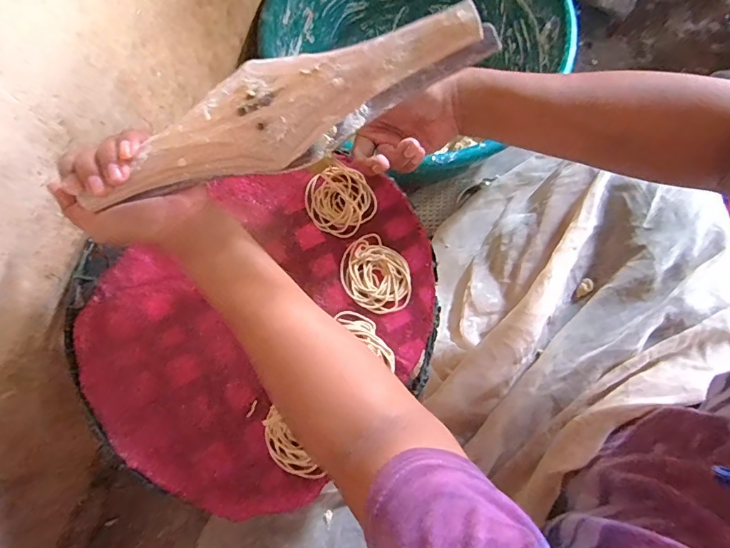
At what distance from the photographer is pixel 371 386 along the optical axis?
33.5cm

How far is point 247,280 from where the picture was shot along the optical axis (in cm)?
34.9

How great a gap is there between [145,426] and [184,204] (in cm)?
20.7

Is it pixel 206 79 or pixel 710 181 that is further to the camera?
pixel 206 79

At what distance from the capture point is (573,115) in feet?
1.219

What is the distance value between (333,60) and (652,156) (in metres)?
0.269

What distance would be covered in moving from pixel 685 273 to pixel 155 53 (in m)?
0.613

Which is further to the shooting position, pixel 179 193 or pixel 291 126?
pixel 179 193

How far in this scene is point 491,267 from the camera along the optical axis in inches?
21.94

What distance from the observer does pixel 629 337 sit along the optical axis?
45.4cm

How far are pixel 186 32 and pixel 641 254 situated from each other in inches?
22.77

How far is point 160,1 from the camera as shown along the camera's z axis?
491mm

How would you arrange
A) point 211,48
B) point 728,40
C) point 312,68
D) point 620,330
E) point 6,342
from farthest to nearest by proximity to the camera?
point 728,40
point 211,48
point 620,330
point 6,342
point 312,68

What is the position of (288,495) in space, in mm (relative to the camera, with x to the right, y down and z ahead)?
(-66, 191, 392)

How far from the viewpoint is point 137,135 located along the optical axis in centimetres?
32.9

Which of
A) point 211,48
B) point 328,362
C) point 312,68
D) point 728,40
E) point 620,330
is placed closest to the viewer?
point 312,68

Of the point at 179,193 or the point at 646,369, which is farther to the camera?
the point at 646,369

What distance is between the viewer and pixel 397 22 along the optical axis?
877 mm

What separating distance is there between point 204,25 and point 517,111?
1.370 feet

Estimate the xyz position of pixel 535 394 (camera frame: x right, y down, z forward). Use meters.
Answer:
(0.181, 0.128, 0.482)

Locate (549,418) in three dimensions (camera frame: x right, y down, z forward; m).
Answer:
(0.187, 0.146, 0.459)

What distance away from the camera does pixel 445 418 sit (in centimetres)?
51.3

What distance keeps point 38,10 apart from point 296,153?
0.843 feet
